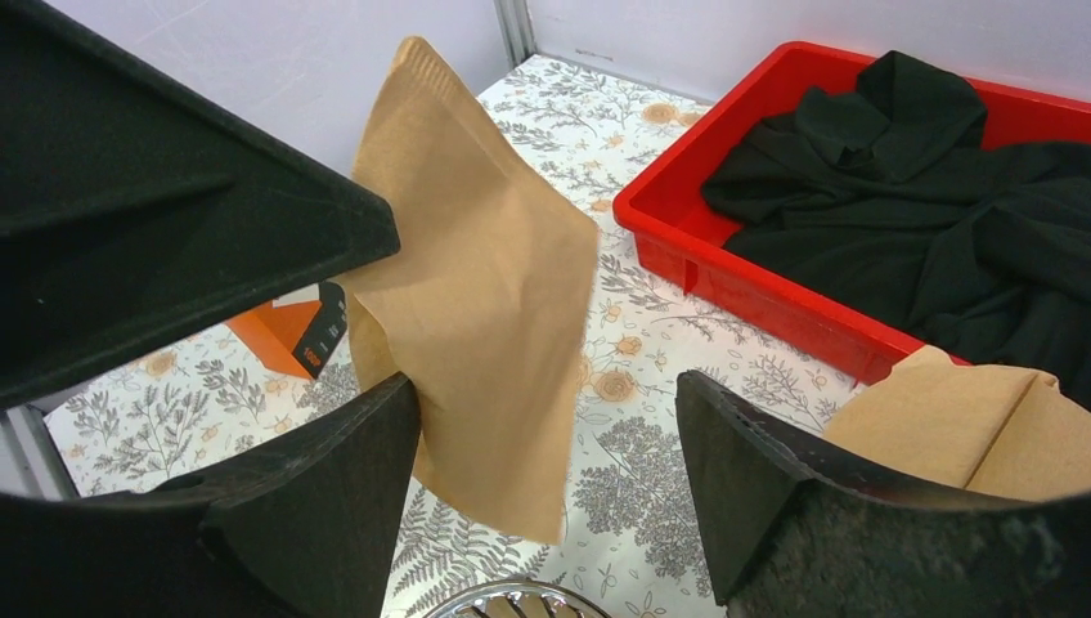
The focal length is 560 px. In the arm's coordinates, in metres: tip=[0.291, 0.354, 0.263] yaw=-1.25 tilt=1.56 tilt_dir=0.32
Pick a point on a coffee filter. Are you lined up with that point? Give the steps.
Coffee filter: at (477, 310)
Going straight down, the gripper lands at: (568, 440)
Offset right in the image ≈ -0.015 m
Offset up in the image ≈ 0.012 m
Image right, in the arm's axes = (cos(yaw), sin(yaw)) = (cos(-1.25), sin(-1.25)) = (0.315, -0.949)
Image up, in the arm's axes = (-sin(yaw), cos(yaw)) = (0.949, 0.315)
Move = offset right × image right + offset up × image up = -0.015 × (0.315, -0.949) + 0.012 × (0.949, 0.315) = (0.007, 0.018) m
New position = tip + move = (0.291, 0.354) + (0.007, 0.018) = (0.298, 0.372) m
Length of the move = √(0.007² + 0.018²) = 0.019 m
Lined up (within 0.02 m)? 0.019 < 0.02, so yes
